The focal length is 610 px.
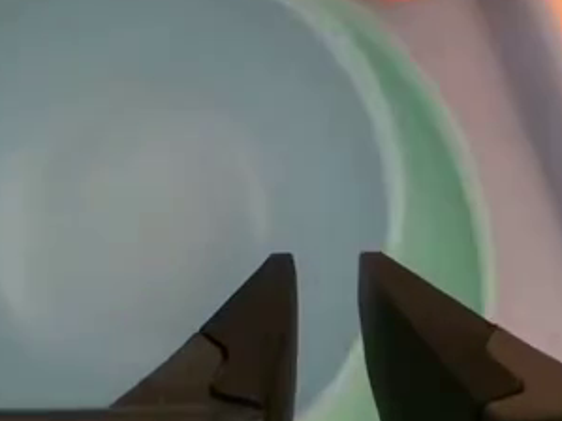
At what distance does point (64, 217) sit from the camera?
21.2 cm

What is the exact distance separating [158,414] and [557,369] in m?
0.048

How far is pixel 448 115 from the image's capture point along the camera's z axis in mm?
250

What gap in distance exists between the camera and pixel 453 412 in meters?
0.066

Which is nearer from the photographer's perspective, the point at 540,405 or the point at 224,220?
the point at 540,405

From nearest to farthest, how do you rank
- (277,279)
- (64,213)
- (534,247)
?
(277,279), (64,213), (534,247)

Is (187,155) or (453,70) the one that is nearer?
(187,155)

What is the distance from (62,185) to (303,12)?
105 mm

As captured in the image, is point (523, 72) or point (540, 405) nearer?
point (540, 405)

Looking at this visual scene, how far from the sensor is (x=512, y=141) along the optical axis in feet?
0.819

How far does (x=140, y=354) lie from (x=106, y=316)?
1.7 centimetres

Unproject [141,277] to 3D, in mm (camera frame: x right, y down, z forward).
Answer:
(-49, 23, 214)

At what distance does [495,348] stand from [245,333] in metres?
0.029

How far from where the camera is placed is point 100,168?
0.709 ft

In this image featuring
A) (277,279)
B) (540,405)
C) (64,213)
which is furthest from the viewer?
(64,213)

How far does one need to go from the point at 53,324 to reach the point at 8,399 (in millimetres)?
27

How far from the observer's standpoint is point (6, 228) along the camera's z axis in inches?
8.09

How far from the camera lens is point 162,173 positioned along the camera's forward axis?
218mm

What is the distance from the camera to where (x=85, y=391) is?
203 millimetres

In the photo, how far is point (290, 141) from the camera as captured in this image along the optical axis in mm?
203

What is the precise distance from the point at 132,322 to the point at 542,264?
0.155 meters

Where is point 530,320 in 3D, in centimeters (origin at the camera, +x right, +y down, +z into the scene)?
(9.4, 4.1, 23.4)

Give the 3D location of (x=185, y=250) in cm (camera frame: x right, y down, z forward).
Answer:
(-3.4, 1.4, 21.7)
